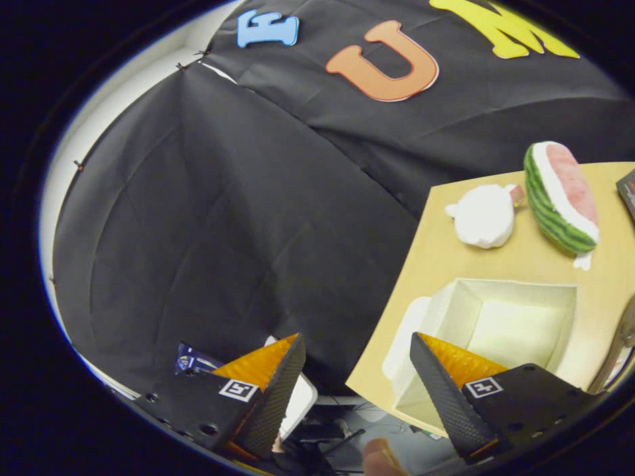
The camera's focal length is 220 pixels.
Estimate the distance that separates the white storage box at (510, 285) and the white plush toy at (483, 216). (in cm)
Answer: I'd say 20.3 cm.
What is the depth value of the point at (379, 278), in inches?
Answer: 40.6 in.
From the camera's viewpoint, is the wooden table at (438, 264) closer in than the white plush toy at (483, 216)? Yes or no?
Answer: no
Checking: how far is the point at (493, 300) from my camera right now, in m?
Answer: Looks like 0.291 m.
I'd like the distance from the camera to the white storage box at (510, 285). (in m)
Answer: Depth: 0.208 m.
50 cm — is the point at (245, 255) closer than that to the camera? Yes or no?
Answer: no
